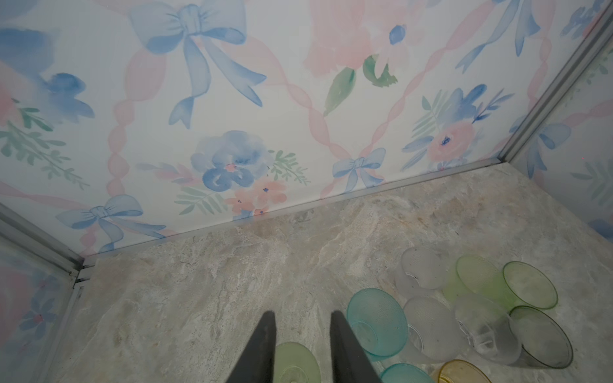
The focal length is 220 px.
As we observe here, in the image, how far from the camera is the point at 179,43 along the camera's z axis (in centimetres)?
30.6

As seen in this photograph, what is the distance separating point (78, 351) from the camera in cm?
36.7

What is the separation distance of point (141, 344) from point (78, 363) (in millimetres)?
97

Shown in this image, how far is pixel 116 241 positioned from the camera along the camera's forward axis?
0.500m

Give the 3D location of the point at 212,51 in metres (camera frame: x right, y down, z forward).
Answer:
(-0.138, -0.190, 0.324)

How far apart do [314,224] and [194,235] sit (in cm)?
28.2

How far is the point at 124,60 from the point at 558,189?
997 mm

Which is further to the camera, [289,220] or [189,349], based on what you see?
[289,220]

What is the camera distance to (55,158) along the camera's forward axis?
352mm

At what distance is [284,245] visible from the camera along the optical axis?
49.5cm

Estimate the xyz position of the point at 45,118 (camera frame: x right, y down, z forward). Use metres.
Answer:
(-0.376, -0.098, 0.315)

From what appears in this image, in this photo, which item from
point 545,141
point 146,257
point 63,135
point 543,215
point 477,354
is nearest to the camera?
point 63,135

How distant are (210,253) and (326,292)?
0.863 ft

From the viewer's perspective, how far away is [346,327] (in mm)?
81

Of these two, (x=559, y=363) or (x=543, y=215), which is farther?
(x=543, y=215)

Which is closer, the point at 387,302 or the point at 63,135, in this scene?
the point at 387,302

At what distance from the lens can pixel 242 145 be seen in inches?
17.16

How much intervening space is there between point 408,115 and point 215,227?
51.5 centimetres

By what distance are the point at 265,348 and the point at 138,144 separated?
0.429 meters

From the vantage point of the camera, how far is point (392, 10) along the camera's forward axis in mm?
355

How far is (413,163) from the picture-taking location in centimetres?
62.3

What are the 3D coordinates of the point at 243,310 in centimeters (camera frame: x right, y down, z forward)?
(-11.8, 20.9, 40.9)

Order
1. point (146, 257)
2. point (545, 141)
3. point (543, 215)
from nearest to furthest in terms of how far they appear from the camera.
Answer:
1. point (146, 257)
2. point (543, 215)
3. point (545, 141)
